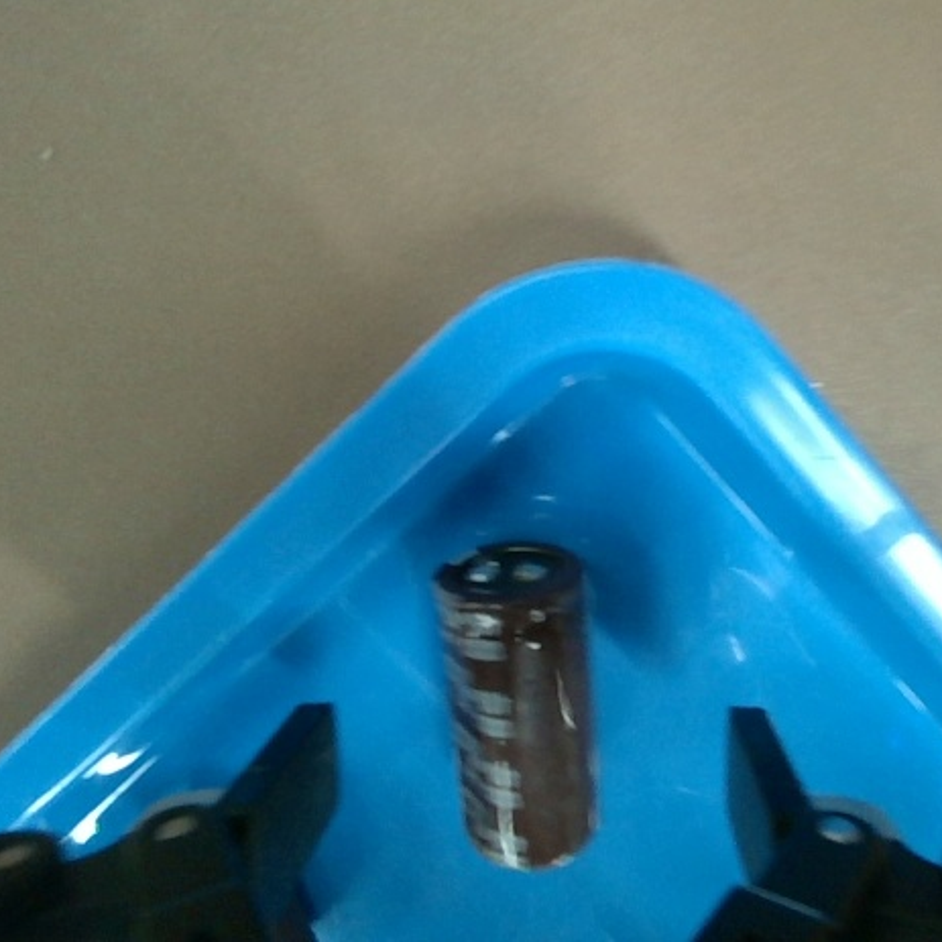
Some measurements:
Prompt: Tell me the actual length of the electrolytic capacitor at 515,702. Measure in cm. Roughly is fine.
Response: roughly 7 centimetres

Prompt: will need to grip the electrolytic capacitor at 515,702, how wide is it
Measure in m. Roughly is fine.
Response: roughly 0.03 metres

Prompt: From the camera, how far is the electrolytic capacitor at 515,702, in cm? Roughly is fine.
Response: roughly 15 centimetres

